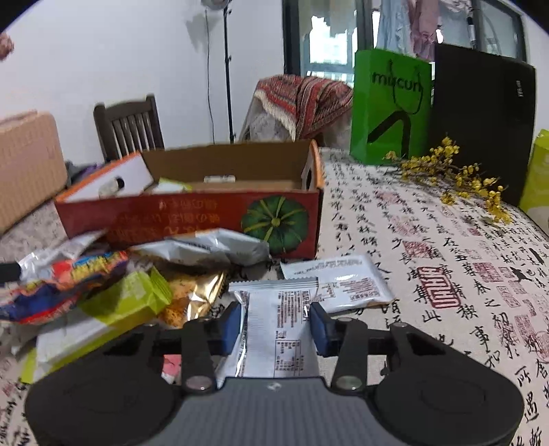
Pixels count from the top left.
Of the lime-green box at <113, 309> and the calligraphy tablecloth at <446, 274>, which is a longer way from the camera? the calligraphy tablecloth
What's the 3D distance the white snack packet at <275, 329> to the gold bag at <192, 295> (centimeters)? approximately 8 cm
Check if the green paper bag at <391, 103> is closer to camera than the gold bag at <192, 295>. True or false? false
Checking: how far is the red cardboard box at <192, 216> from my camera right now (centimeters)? approximately 22 cm
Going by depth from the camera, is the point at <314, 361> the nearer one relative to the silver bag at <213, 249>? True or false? true
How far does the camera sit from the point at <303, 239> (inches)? approximately 9 in
